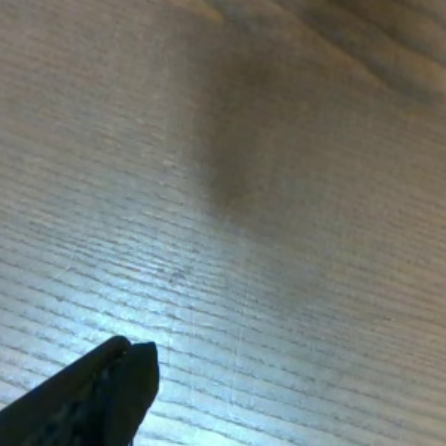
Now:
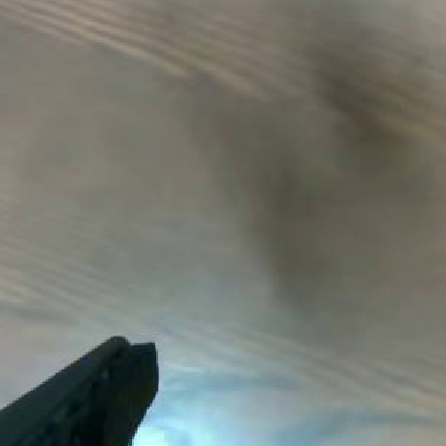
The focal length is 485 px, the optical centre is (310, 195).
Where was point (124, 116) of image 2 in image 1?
out of view
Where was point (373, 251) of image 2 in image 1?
[370, 278]
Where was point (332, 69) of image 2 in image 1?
out of view
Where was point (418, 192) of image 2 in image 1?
[445, 189]
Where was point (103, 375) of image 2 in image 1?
on the gripper
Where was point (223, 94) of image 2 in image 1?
[140, 5]
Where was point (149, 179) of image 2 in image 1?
[11, 156]
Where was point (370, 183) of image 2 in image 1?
[376, 173]
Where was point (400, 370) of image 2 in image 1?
[391, 440]
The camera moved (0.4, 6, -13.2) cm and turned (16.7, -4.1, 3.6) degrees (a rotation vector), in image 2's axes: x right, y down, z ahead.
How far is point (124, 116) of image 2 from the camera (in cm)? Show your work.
Same point in image 1: out of view, so can't triangulate
Depth by eye ≈ 33.6 cm
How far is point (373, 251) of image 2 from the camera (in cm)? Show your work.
Same point in image 1: (370, 278)
Lens distortion: small
With the camera's turn undone = (370, 278) rotated by (-16.7, 4.1, -3.6) degrees = (424, 432)
Shift in y = 432 − 251 = 181 px
Pixels from centre = 432 − 195 = 237 px
Depth = (focal length × move down − pixels from centre × move ahead) ÷ shift = (485 × 6 − 237 × (-13.2)) ÷ 181 = (2910 − (-3128.4)) ÷ 181 = 6038.4 ÷ 181 = 33.4 cm
